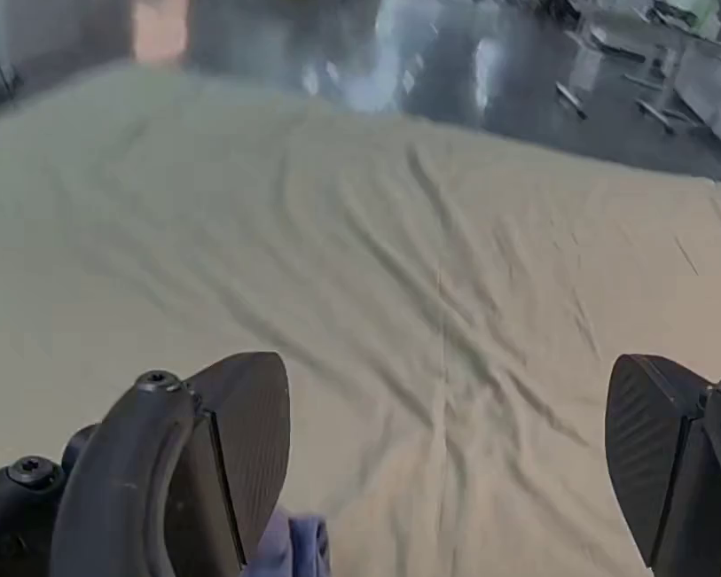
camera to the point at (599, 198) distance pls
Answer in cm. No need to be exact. ~95 cm
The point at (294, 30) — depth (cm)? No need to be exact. ~366 cm
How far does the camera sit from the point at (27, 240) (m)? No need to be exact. ~0.62 m
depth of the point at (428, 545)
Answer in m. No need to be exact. ~0.41 m
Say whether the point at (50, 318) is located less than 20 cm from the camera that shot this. nope
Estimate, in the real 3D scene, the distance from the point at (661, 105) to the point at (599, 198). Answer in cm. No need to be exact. ~312 cm
